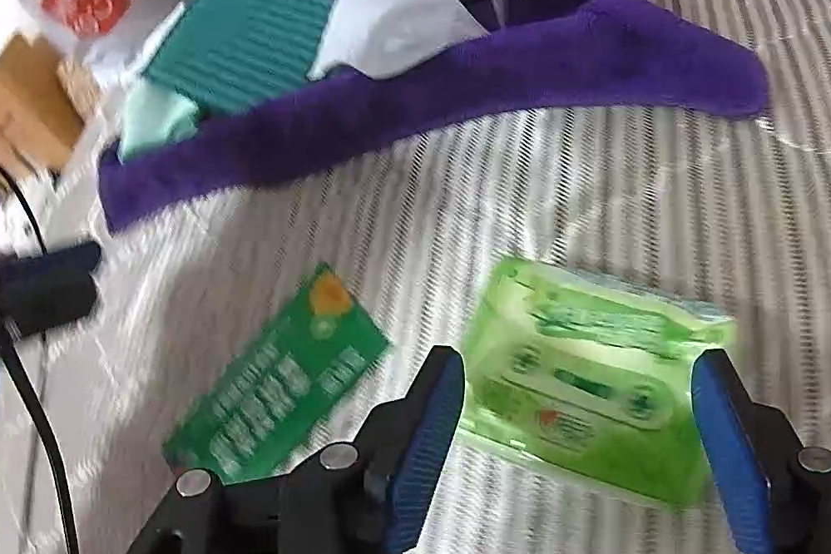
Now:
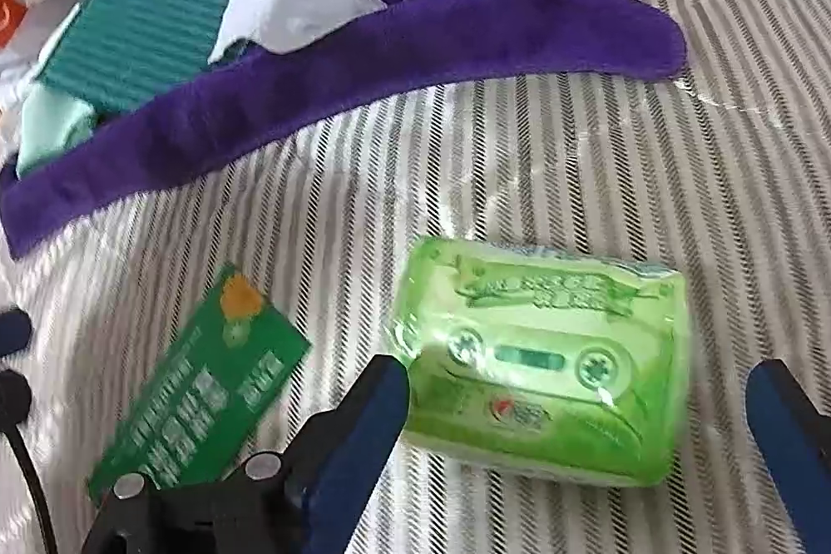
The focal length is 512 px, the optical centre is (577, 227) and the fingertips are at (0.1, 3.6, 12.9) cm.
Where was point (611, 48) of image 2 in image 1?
[694, 87]
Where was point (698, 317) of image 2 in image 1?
[751, 358]
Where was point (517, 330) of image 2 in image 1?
[576, 359]
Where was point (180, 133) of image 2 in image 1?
[281, 138]
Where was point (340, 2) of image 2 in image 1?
[438, 24]
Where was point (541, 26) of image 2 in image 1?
[627, 61]
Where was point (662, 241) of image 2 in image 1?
[727, 281]
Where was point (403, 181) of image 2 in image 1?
[489, 201]
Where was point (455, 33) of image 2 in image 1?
[544, 64]
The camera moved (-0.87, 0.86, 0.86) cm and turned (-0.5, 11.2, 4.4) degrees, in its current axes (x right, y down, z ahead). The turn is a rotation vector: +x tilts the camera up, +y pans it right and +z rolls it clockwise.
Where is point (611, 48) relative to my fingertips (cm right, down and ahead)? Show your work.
Same point in image 1: (694, 87)
Lens distortion: small
Without the rotation = (694, 87) rotated by (0.5, -11.2, -4.4) degrees = (581, 81)
Disparity in y = 81 - 48 = 33 px
Pixels from centre = 81 - 227 = -146 px
Depth = (focal length * move down - pixels from centre * move ahead) / disparity = (512 * 0.86 - (-146) * 0.86) / 33 = (440.32 - (-125.56)) / 33 = 565.88 / 33 = 17.1 cm
Right of the camera ≈ 1.2 cm
Down from the camera ≈ -6.3 cm
From the fingertips = (right, down, depth) - fingertips = (1.2, -6.3, 17.1) - (0.1, 3.6, 12.9) = (1.1, -9.9, 4.2) cm
Would closing now pinch that exact spot? no
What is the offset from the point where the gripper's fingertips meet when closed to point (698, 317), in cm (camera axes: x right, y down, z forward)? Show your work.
Same point in image 1: (751, 358)
Lens distortion: too large to triangulate
Depth by eye ≈ 14.1 cm
Right of the camera = (x - centre x) * depth / focal length = (698 - 577) * 14.1 / 512 = 3.3 cm
Down from the camera = (y - centre y) * depth / focal length = (317 - 227) * 14.1 / 512 = 2.5 cm
From the fingertips = (right, down, depth) - fingertips = (3.3, 2.5, 14.1) - (0.1, 3.6, 12.9) = (3.2, -1.1, 1.2) cm
Would closing now pinch that exact spot? maybe
